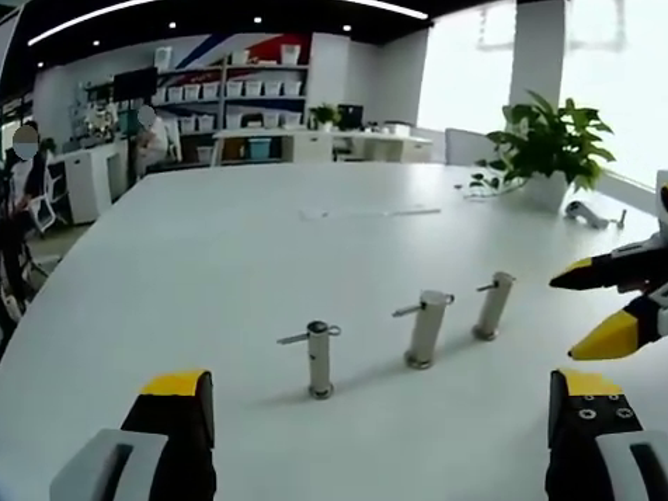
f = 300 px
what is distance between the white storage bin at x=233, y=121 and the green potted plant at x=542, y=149 About 491.4 cm apart.
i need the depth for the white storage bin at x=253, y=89 Roughly 419.2 cm.
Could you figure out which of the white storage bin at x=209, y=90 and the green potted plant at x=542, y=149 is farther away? I'd go with the white storage bin.
